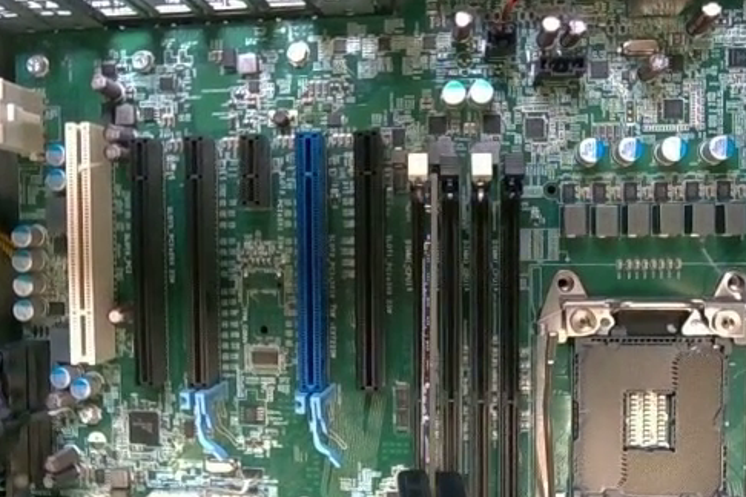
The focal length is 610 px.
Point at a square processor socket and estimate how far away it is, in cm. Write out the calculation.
Location: (648, 447)
Opposite edges: (577, 422), (720, 422)
Apparent size = 720 − 577 = 143 px
Actual size ≈ 4.8 cm
Distance = focal length × actual size ÷ apparent size = 610 × 4.8 ÷ 143 = 20.5 cm
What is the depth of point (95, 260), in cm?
21.5
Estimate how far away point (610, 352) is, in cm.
20.7
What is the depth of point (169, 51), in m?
0.222
